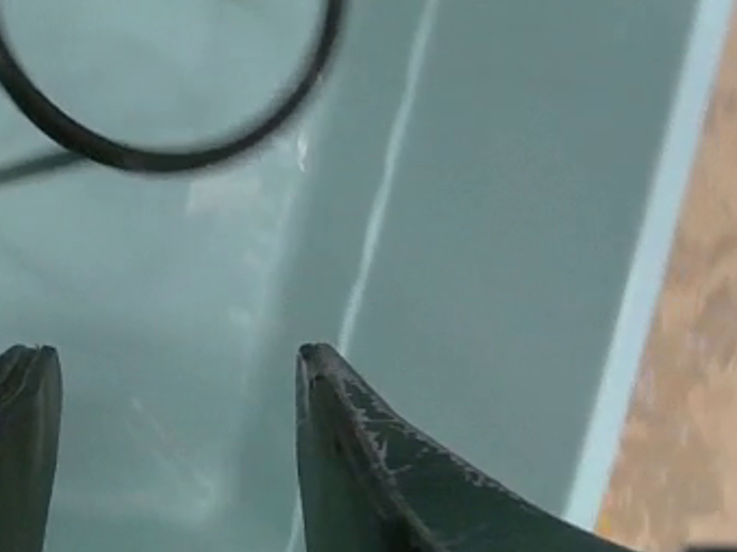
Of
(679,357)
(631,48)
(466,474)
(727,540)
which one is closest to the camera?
(466,474)

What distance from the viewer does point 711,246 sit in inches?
18.27

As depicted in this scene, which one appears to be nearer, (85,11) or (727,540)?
(85,11)

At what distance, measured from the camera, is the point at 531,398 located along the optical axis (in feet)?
0.826

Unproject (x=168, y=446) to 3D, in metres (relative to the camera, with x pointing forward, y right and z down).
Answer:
(0.331, -0.072, 0.061)

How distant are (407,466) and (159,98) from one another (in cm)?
23.7

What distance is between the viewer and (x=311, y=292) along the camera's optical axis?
13.01 inches

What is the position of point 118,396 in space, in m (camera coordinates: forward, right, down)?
(0.318, -0.087, 0.042)

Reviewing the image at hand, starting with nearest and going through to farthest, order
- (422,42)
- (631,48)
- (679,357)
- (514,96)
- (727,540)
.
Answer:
(631,48), (514,96), (422,42), (679,357), (727,540)

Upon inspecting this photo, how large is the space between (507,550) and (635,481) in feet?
1.355

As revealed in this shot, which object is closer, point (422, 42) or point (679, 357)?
point (422, 42)

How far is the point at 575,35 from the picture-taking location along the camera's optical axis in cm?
25.6

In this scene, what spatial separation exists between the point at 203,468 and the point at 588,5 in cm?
20.2

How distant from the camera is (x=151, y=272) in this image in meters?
0.317

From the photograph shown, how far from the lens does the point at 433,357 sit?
0.938ft

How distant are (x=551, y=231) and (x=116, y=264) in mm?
144

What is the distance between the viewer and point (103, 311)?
31.1cm

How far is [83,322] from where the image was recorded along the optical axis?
308 mm

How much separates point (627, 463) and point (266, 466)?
0.198 metres

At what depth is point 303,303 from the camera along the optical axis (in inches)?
13.07

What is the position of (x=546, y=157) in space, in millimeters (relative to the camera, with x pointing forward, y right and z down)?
(260, 47, -32)

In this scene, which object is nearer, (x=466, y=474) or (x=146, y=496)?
(x=466, y=474)

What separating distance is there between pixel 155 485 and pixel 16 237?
0.336 ft
